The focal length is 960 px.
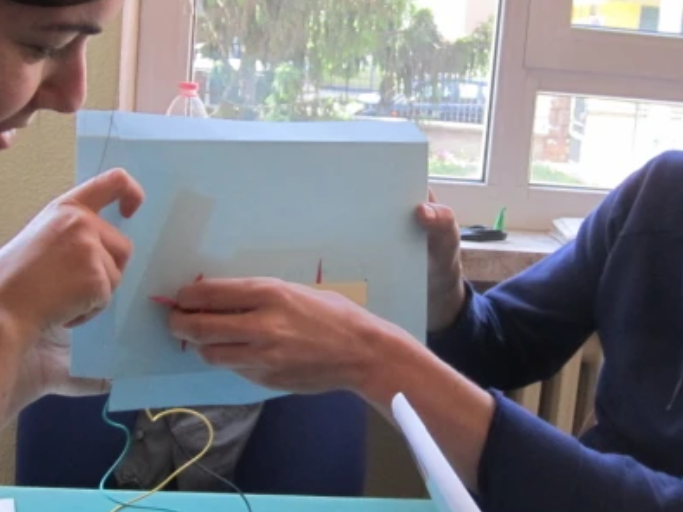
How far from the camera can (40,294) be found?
736 millimetres

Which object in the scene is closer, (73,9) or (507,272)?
(73,9)

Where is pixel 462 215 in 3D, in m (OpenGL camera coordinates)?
(0.24, 0.08, -1.89)

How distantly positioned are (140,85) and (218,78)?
0.47 ft

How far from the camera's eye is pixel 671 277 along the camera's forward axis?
1.22m

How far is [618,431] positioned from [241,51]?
0.98 metres

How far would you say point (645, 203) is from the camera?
1266 millimetres

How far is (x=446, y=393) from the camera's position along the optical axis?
2.93 ft

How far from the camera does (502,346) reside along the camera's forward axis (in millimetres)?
1307

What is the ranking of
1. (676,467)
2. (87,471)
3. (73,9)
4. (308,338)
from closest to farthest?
(73,9)
(308,338)
(676,467)
(87,471)

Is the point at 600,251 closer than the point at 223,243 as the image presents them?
No

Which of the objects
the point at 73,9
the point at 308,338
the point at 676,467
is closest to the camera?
the point at 73,9

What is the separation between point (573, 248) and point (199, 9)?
844 mm

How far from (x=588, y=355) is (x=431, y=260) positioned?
787 mm

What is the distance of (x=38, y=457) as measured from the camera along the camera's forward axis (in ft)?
4.72

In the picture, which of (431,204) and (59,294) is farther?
(431,204)

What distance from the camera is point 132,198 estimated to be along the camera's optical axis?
83 centimetres

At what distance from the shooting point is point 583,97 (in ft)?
6.12

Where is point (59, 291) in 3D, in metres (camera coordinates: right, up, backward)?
(-0.21, -0.03, -0.74)

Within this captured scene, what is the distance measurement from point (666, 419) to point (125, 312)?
0.66 m

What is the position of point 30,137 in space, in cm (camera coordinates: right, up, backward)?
(-50, 19, -154)

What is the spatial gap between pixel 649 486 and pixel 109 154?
0.58m

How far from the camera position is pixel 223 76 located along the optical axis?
1.79 m
